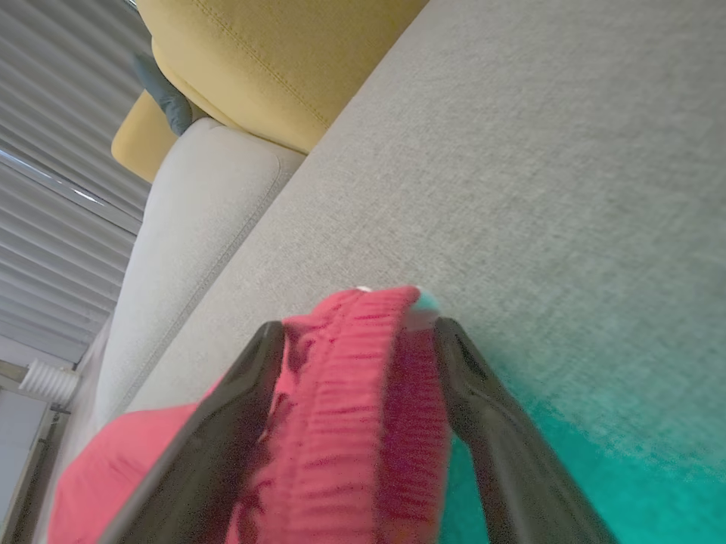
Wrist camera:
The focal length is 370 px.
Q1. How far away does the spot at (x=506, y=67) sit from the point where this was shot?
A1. 16.8 cm

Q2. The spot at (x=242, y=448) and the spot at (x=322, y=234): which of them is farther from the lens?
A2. the spot at (x=322, y=234)

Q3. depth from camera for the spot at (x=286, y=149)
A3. 60.9 cm

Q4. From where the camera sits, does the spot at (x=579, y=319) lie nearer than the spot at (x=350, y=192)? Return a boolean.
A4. true

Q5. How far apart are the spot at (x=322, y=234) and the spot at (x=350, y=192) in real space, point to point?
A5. 2.8 cm

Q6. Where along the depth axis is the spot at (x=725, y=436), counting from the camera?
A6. 6.5 cm

